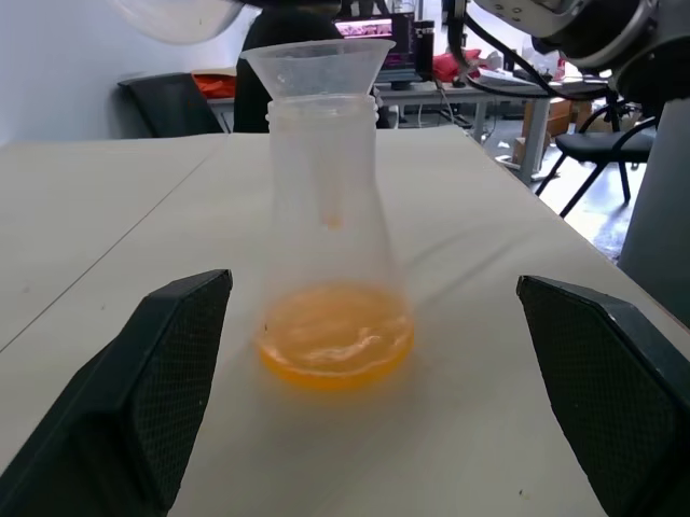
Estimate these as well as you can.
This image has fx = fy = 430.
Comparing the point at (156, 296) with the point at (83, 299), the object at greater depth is the point at (83, 299).
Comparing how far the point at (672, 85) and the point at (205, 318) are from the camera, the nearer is the point at (205, 318).
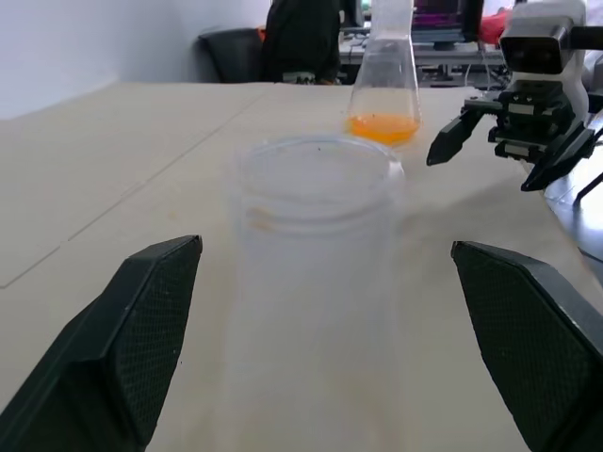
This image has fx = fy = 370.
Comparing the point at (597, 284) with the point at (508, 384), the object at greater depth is the point at (597, 284).
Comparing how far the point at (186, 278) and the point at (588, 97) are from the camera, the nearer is the point at (186, 278).
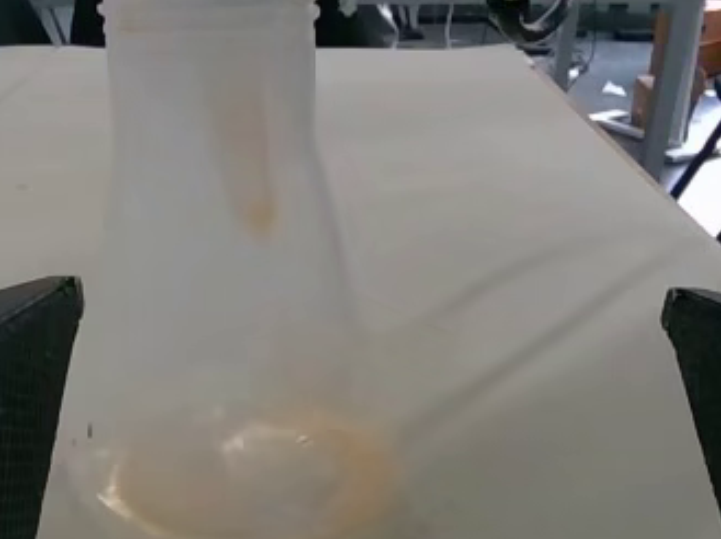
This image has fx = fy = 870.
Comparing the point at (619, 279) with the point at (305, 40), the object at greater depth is the point at (619, 279).
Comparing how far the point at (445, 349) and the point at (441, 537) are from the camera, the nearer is the point at (441, 537).
